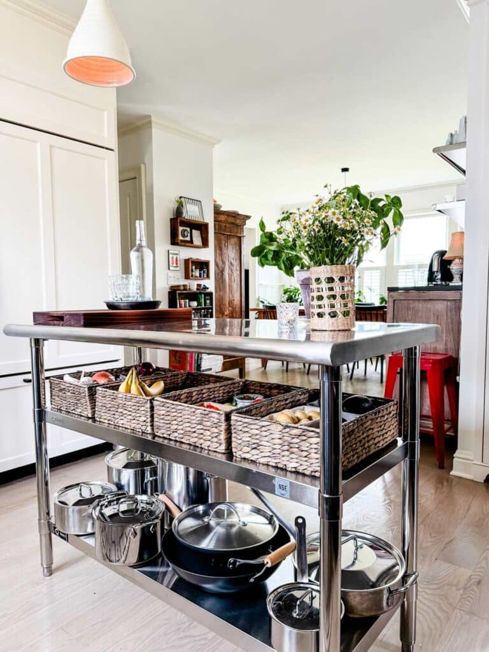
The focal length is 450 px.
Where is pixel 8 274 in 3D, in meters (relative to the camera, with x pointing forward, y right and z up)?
(2.61, -1.37, 0.30)

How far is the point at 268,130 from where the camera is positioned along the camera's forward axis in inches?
196

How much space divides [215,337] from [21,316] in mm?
2113

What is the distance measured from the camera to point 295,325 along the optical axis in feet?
4.20

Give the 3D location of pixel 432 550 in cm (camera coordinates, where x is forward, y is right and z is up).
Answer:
(188, 79, -94)

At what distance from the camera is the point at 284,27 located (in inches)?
120

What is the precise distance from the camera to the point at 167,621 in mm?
1493

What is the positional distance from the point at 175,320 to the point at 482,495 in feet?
6.54

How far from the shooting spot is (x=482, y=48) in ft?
8.12

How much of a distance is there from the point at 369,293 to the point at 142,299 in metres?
7.87

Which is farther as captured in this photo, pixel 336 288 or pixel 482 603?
pixel 482 603

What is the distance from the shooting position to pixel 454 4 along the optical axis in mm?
2830

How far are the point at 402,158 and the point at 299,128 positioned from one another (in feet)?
6.96

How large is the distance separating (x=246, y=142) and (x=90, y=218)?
295cm

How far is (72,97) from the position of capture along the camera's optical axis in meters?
2.86

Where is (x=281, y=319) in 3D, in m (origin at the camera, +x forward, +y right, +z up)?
(1.31, 0.11, 0.02)

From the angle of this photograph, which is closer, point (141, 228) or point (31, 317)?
point (141, 228)

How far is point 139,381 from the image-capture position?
1536mm

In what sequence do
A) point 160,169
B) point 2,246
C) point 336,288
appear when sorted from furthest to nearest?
1. point 160,169
2. point 2,246
3. point 336,288

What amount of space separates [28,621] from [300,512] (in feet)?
4.07

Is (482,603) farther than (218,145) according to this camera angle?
No

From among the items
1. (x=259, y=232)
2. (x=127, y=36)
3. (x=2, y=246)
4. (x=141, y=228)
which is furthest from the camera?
(x=259, y=232)

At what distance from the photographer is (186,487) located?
1.70 meters
